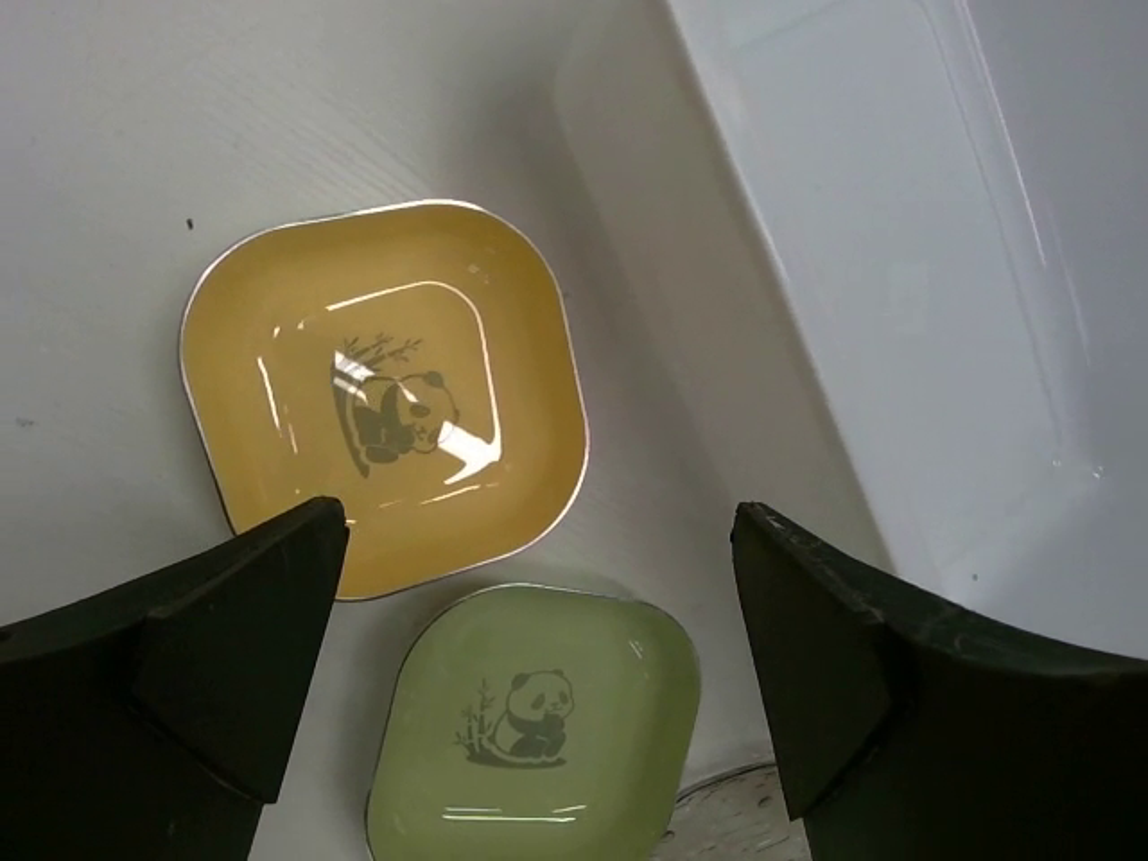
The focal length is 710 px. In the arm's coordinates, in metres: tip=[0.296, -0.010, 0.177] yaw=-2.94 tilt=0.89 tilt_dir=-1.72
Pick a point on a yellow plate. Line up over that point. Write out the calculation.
Yellow plate: pixel (377, 357)
Going straight down, the gripper lands at: (402, 452)
Gap right in the picture ≈ -0.009 m
Gap up in the picture ≈ 0.040 m
Picture right, in the arm's axes = (cos(yaw), sin(yaw)) = (cos(-2.94), sin(-2.94)) = (-0.980, -0.200)
Picture up, in the arm's axes = (-sin(yaw), cos(yaw)) = (0.200, -0.980)
Move = gap right × picture right + gap up × picture up = -0.009 × (-0.980, -0.200) + 0.040 × (0.200, -0.980) = (0.017, -0.037) m
New position = tip + move = (0.296, -0.010) + (0.017, -0.037) = (0.313, -0.047) m
Distance to move = √(0.017² + (-0.037)²) = 0.041 m
Lined up before the move (within 0.02 m)? 0.041 ≥ 0.02, so no
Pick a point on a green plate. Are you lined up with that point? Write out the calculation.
Green plate: pixel (544, 709)
Going straight down, the gripper lands at: (402, 452)
Gap right in the picture ≈ 0.066 m
Gap up in the picture ≈ -0.126 m
Picture right, in the arm's axes = (cos(yaw), sin(yaw)) = (cos(-2.94), sin(-2.94)) = (-0.980, -0.200)
Picture up, in the arm's axes = (-sin(yaw), cos(yaw)) = (0.200, -0.980)
Move = gap right × picture right + gap up × picture up = 0.066 × (-0.980, -0.200) + (-0.126) × (0.200, -0.980) = (-0.090, 0.110) m
New position = tip + move = (0.296, -0.010) + (-0.090, 0.110) = (0.206, 0.100) m
Distance to move = √((-0.090)² + 0.110²) = 0.142 m
Lined up (within 0.02 m)? 0.142 ≥ 0.02, so no
